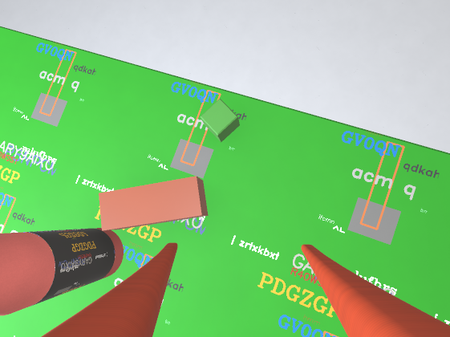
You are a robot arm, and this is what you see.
Of the two candidates, the point at column 355, row 196 and the bottle, the one nearest the TCP is the bottle.
Lining the jaws up with the block at column 220, row 119 requires a translation of 9 millimeters to the left and 57 millimeters up.
The estimated depth of the block at column 152, row 204 from the camera is 221 millimeters.
The separation between the fingertips and the point at column 204, row 214 measures 95 millimeters.
The gripper's remaining advance to be level with the block at column 220, row 119 is 112 millimeters.
